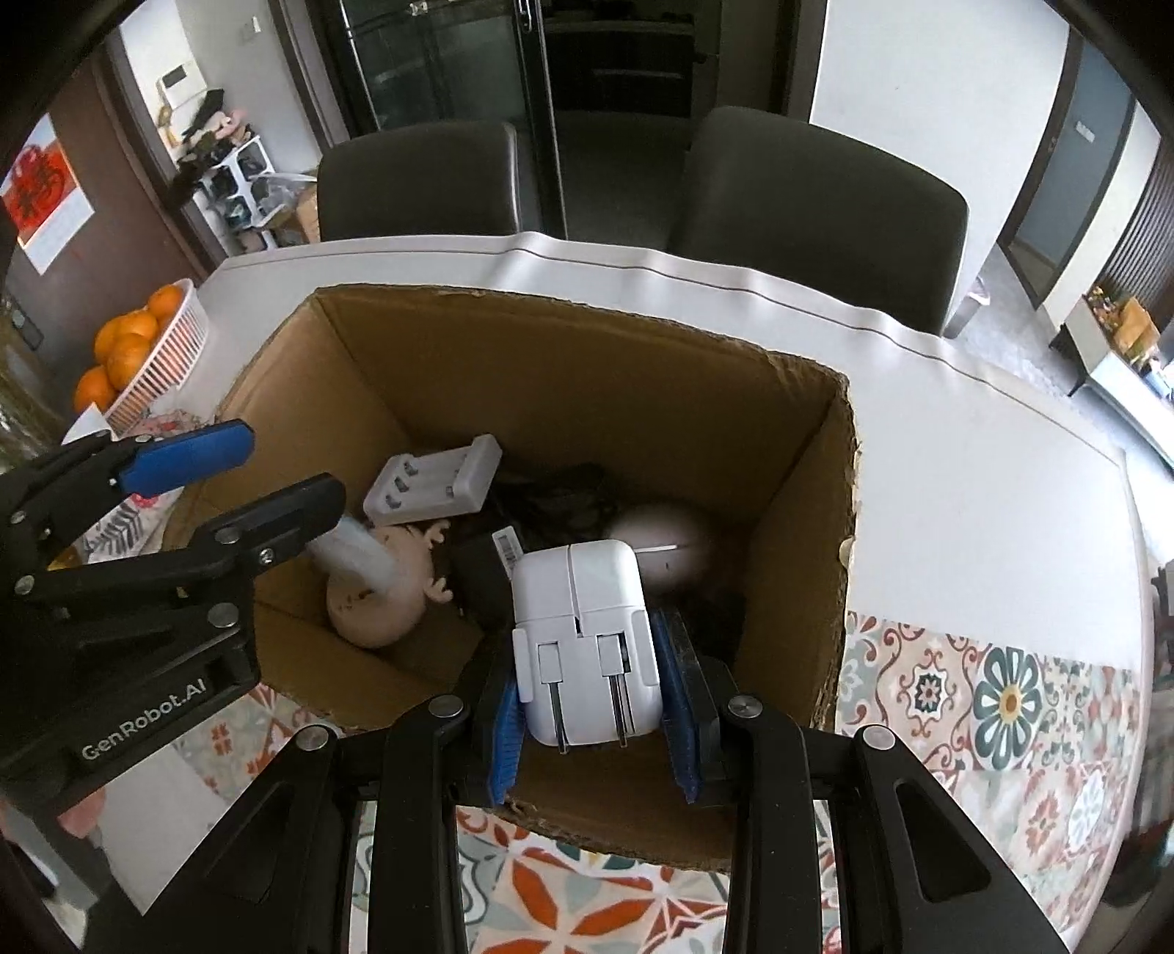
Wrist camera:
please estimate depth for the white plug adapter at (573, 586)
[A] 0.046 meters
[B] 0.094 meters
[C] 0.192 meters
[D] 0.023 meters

[B] 0.094 meters

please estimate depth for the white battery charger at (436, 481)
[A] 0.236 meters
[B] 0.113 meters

[A] 0.236 meters

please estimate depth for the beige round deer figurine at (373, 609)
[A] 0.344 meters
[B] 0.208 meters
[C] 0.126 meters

[B] 0.208 meters

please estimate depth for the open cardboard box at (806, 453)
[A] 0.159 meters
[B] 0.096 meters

[A] 0.159 meters

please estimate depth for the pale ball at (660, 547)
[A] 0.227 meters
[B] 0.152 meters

[A] 0.227 meters

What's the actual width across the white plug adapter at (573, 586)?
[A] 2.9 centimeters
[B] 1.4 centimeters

[A] 2.9 centimeters

